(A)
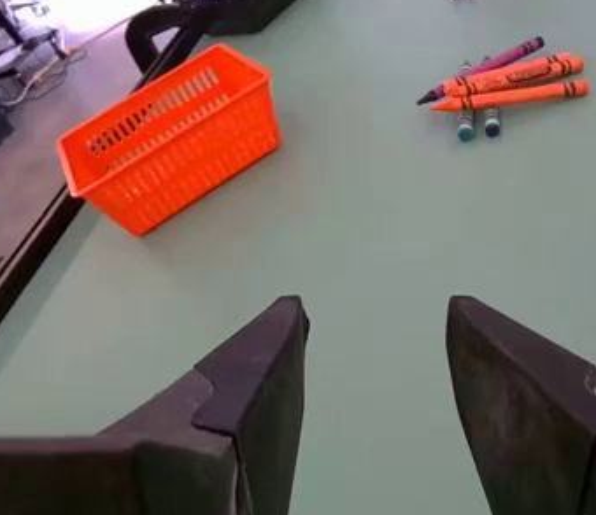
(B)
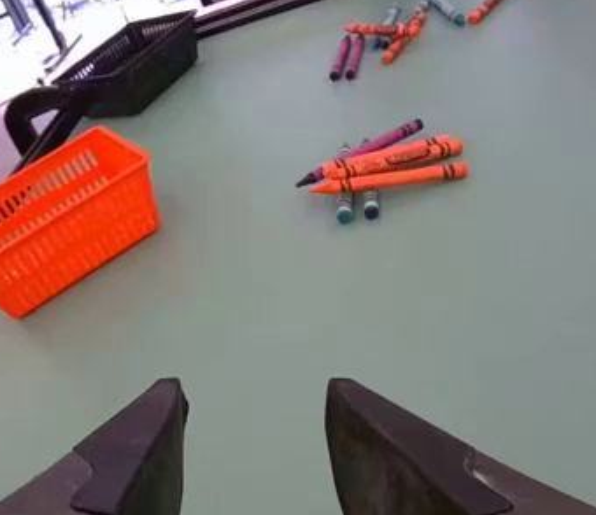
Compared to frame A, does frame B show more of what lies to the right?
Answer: yes
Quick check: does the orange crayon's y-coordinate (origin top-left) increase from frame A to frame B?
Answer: yes
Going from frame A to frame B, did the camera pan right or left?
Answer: right
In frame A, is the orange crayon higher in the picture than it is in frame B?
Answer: yes
